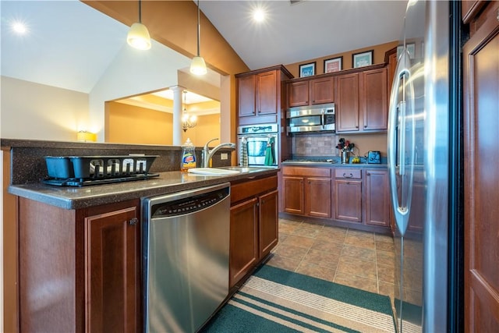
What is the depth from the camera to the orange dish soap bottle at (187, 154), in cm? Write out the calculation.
Opposite edges: (188, 137), (187, 170)
Physical size across the view ≈ 26.5 cm
Size in the image = √((188 − 187)² + (170 − 137)²) = 33 px
Focal length ≈ 220 px
Distance = focal length × physical size ÷ size in the image = 220 × 26.5 ÷ 33 = 176.7 cm
